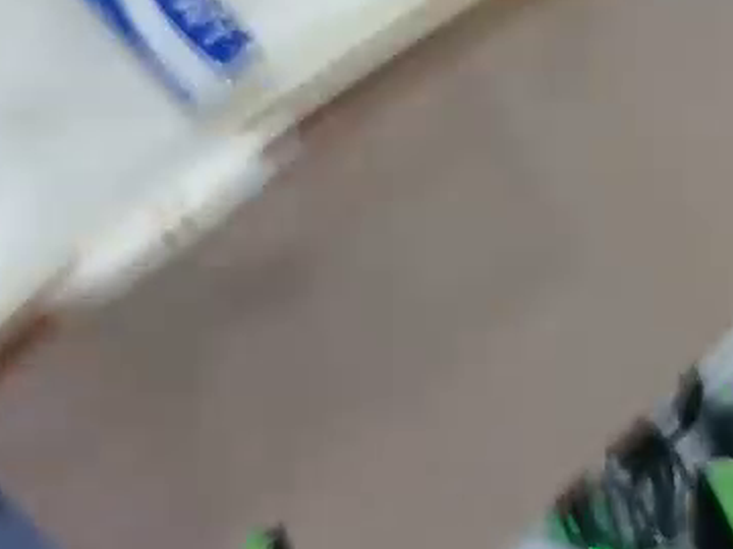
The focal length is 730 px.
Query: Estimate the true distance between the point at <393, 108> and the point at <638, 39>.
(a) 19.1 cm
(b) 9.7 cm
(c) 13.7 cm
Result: (a)
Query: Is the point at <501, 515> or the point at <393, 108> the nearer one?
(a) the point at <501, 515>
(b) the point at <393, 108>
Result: (b)
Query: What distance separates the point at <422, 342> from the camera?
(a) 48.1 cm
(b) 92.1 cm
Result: (a)
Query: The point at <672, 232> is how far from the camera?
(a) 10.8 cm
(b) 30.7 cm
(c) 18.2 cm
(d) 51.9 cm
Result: (d)
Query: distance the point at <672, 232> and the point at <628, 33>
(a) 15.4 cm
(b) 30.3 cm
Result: (a)
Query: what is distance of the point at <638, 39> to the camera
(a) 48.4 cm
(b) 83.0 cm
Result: (a)
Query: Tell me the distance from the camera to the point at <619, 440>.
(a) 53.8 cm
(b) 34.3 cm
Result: (a)
